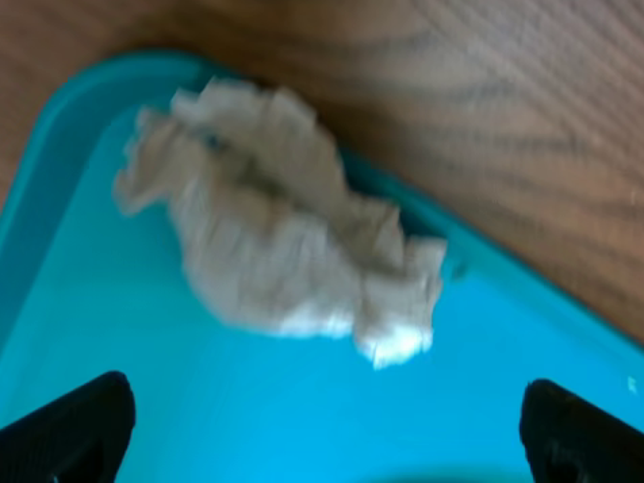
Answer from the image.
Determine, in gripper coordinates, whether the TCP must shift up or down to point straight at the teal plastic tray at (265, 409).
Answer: down
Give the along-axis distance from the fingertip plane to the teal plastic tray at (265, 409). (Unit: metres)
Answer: 0.083
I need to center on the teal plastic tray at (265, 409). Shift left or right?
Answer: left
